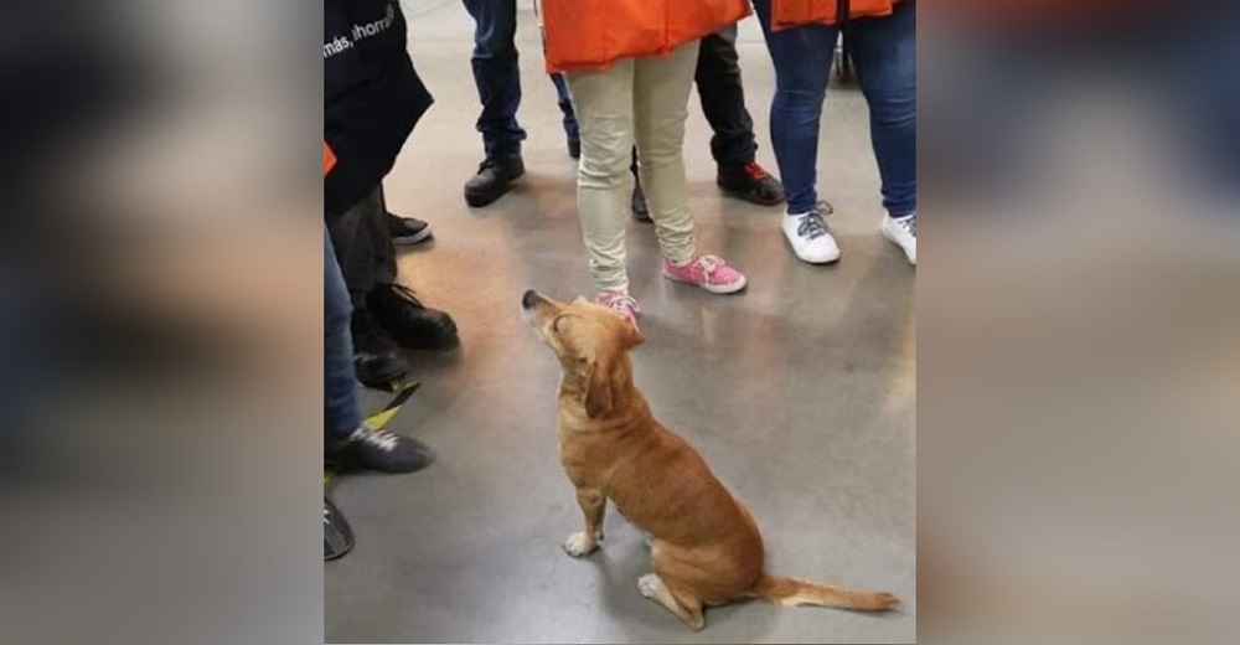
> 0.067m wide hole, the pink sneaker seen at <707, 274> pass or not
no
> I'm about to grab the black shoe seen at <378, 453>. How wide is it in metres? Leave out the unit.
0.09
> From the light beige jeans seen at <610, 145>, how far is the black shoe seen at <378, 453> in metres? Leave out the unit.
0.87
> How far is the black shoe seen at <378, 453> from me, looking through this camera in metres? Leave out the unit.
4.11
> Quick one: depth of the light beige jeans seen at <610, 145> in metres? Leave out the unit.
4.32
